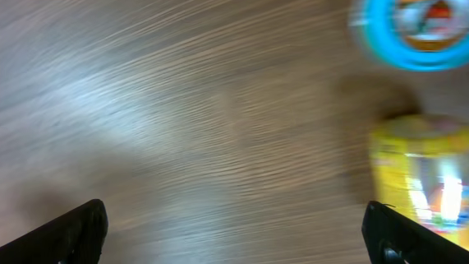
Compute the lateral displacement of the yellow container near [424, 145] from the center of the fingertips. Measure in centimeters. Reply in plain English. Measured left/right from the fingertips, the yellow container near [424, 145] sits 11.1 centimeters right.
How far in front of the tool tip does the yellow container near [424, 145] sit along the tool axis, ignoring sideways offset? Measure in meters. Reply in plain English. Projected onto the approach axis, the distance from the fingertips to the yellow container near [424, 145] comes to 0.063 meters.
